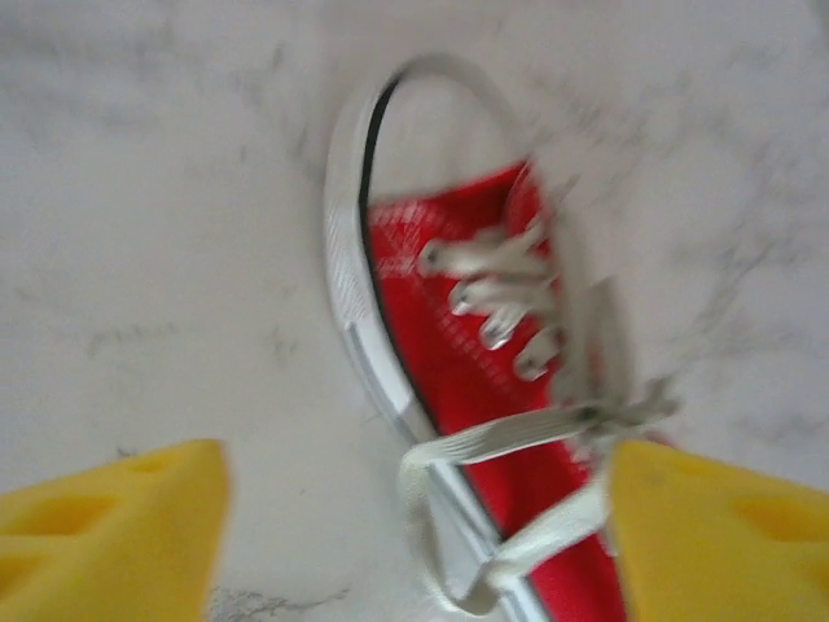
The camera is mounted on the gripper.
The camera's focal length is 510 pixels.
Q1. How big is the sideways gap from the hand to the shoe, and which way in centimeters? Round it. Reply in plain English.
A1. Measured left/right from the fingertips, the shoe sits 2 centimeters to the right.

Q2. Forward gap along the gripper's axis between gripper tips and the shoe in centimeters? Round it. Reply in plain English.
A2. The approach depth from the fingertips to the shoe is about 7 centimeters.

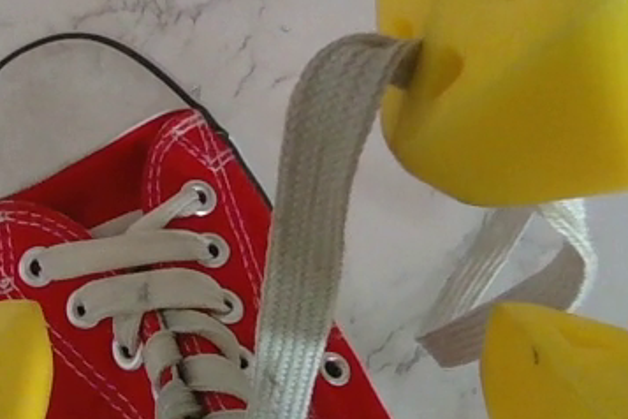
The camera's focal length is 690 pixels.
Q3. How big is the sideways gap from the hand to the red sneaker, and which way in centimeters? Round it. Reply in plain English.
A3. Measured left/right from the fingertips, the red sneaker sits 3 centimeters to the left.

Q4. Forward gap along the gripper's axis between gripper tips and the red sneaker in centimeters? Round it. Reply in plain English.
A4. The approach depth from the fingertips to the red sneaker is about 6 centimeters.

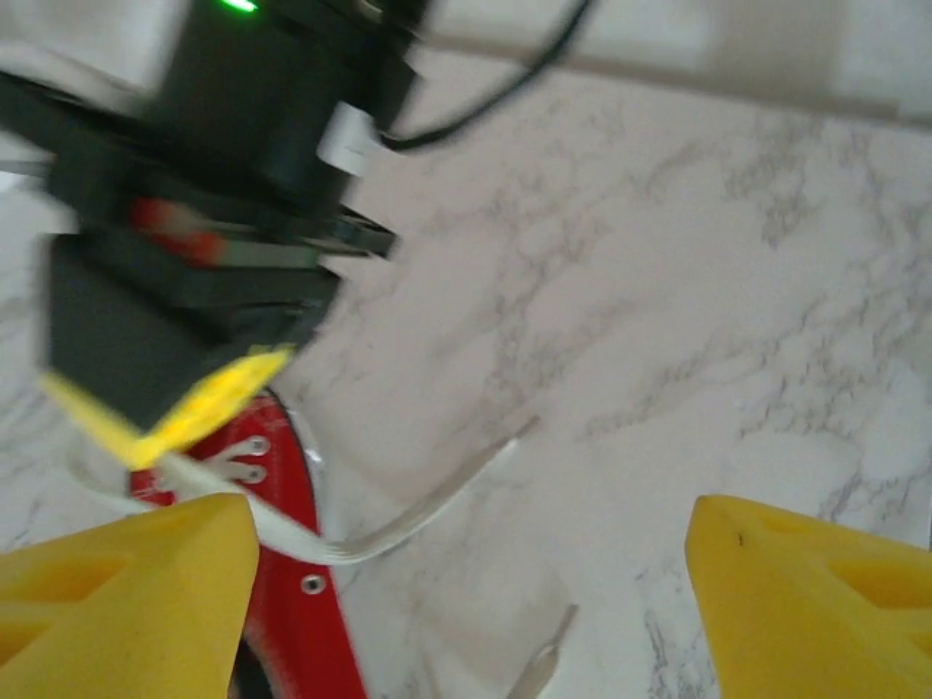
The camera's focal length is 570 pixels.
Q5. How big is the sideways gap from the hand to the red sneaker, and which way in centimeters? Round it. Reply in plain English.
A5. Measured left/right from the fingertips, the red sneaker sits 6 centimeters to the left.

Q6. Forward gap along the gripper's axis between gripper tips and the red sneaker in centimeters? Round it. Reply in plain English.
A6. The approach depth from the fingertips to the red sneaker is about 5 centimeters.

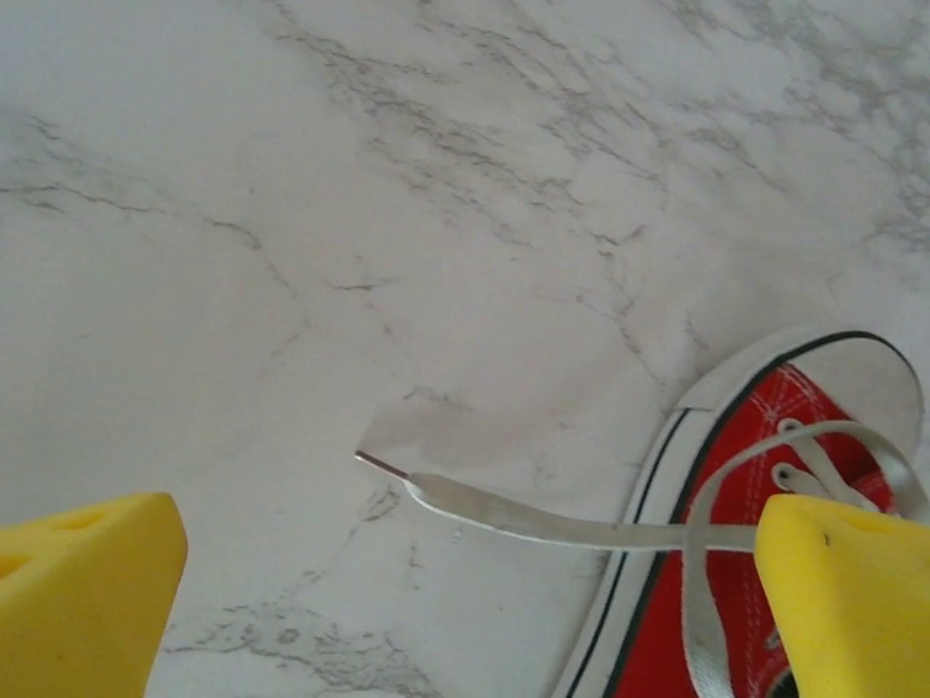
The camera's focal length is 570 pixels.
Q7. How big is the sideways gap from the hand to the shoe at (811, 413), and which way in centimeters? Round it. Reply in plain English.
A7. Measured left/right from the fingertips, the shoe at (811, 413) sits 12 centimeters to the right.

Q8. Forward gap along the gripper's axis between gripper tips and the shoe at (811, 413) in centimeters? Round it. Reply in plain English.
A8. The approach depth from the fingertips to the shoe at (811, 413) is about 10 centimeters.

